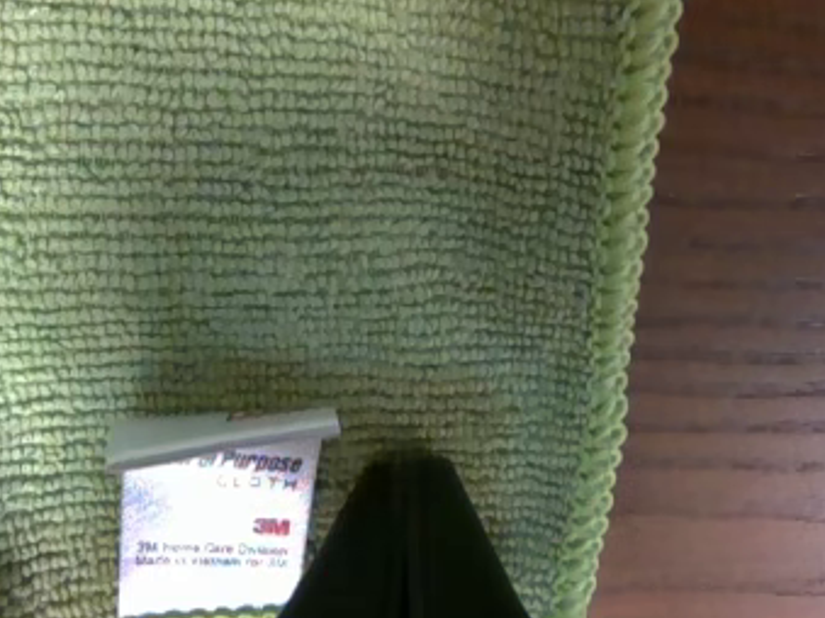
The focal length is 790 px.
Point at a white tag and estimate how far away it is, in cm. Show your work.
Location: (220, 514)
Endpoints: (120, 519), (309, 510)
Apparent size = √((309 − 120)² + (519 − 510)²) = 189 px
Physical size ≈ 2.1 cm
Depth = focal length × physical size / apparent size = 790 × 2.1 / 189 = 8.8 cm
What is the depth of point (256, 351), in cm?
8.5
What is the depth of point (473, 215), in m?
0.085
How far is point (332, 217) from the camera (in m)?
0.082
